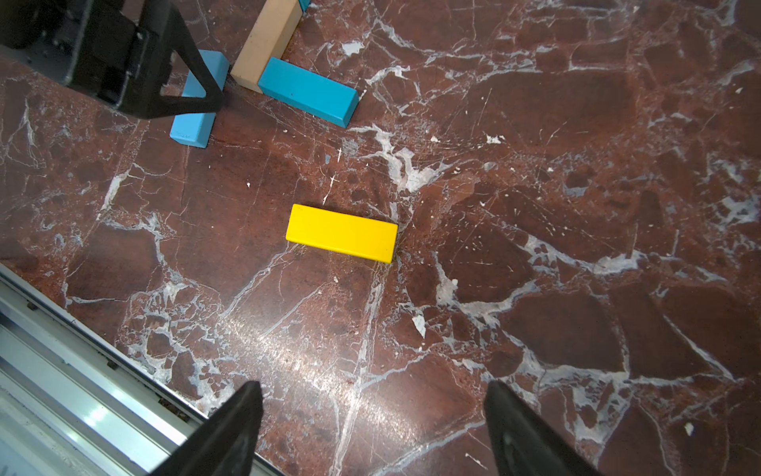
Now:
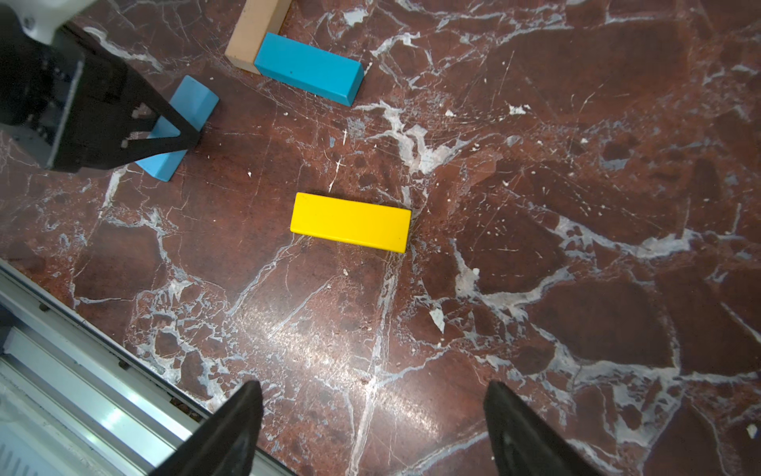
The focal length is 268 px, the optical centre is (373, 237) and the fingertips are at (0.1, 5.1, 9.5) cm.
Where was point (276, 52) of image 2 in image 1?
[279, 74]
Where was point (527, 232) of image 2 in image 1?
[500, 248]
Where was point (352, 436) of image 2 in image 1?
[336, 435]
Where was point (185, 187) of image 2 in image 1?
[185, 194]
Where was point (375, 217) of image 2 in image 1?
[365, 229]
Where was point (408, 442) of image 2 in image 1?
[389, 440]
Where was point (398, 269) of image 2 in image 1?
[384, 277]
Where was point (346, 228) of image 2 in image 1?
[338, 238]
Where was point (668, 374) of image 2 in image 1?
[619, 377]
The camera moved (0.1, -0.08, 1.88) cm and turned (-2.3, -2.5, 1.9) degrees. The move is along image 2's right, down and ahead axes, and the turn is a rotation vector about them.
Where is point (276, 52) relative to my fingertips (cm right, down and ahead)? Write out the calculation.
Match in image 1: (279, 74)
Lens distortion: small
Corrected for the turn = (279, 74) rotated by (2.3, 2.5, -1.9) degrees = (284, 65)
Disparity in y = 65 - 52 = 13 px
Pixels from centre = 65 - 237 = -172 px
Depth = (focal length × move down - pixels from centre × move ahead) / disparity = (268 × (-0.08) - (-172) × 1.88) / 13 = (-21.44 - (-323.36)) / 13 = 301.92 / 13 = 23.2 cm
Right of the camera ≈ -8.4 cm
Down from the camera ≈ -15.0 cm
From the fingertips = (right, down, depth) - fingertips = (-8.4, -15.0, 23.2) - (0.1, 5.1, 9.5) = (-8.5, -20.1, 13.7) cm
If I closed now, would that point be between the fingertips? no
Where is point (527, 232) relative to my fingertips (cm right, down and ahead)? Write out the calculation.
Match in image 1: (500, 248)
Lens distortion: small
Corrected for the turn = (500, 248) rotated by (2.3, 2.5, -1.9) degrees = (515, 233)
Disparity in x = 515 - 527 = -12 px
Pixels from centre = 515 - 373 = 142 px
Depth = (focal length × move right - pixels from centre × move ahead) / disparity = (268 × 0.1 - 142 × 1.88) / (-12) = (26.8 - 266.96) / (-12) = -240.16 / (-12) = 20.0 cm
Right of the camera = (x - centre x) × depth / focal length = (527 - 373) × 20.0 / 268 = 11.5 cm
Down from the camera = (y - centre y) × depth / focal length = (232 - 237) × 20.0 / 268 = -0.4 cm
From the fingertips = (right, down, depth) - fingertips = (11.5, -0.4, 20.0) - (0.1, 5.1, 9.5) = (11.4, -5.5, 10.5) cm
If I closed now, would that point be between the fingertips? no
